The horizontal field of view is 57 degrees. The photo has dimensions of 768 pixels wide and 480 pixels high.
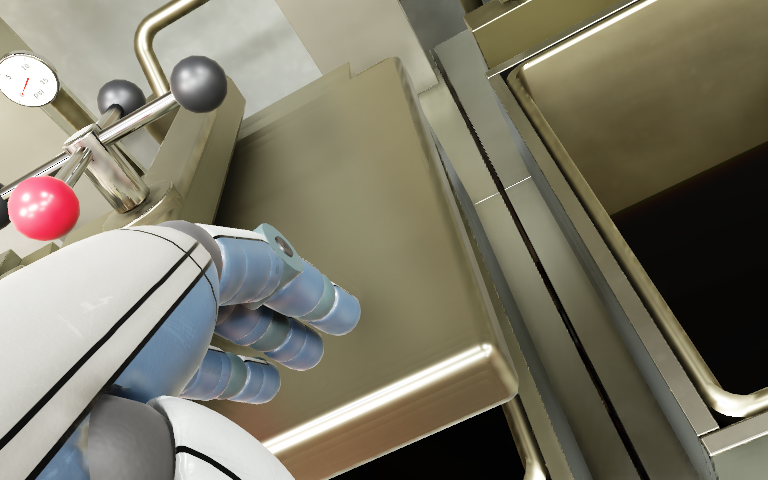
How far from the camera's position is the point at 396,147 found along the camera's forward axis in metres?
0.511

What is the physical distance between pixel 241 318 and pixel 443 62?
0.885 m

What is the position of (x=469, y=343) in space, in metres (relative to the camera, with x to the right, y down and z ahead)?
(0.037, 0.045, 0.307)

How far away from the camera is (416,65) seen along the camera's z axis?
3.165ft

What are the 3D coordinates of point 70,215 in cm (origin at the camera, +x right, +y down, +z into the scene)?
(-17.7, -1.4, 39.7)

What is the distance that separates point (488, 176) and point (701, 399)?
454 millimetres

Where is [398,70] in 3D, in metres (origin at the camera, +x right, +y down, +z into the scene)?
(0.013, -0.157, 0.649)

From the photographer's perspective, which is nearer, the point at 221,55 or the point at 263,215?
the point at 263,215

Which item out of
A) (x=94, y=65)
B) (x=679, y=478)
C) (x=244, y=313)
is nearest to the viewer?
(x=244, y=313)

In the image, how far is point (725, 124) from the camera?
768 millimetres

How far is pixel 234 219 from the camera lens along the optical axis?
1.823ft

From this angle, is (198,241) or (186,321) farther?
(198,241)

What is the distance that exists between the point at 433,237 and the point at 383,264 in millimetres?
32

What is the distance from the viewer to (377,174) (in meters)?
0.490

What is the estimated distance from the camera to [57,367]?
0.076 m

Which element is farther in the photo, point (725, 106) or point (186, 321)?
point (725, 106)

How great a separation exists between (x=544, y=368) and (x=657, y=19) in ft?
1.143

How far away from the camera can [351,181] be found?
503 mm

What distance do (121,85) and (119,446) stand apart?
0.518 metres

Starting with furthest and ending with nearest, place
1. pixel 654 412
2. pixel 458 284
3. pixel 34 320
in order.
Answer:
1. pixel 654 412
2. pixel 458 284
3. pixel 34 320

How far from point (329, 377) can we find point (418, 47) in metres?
0.696

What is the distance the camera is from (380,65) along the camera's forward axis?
684 mm

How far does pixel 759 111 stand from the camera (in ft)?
2.507
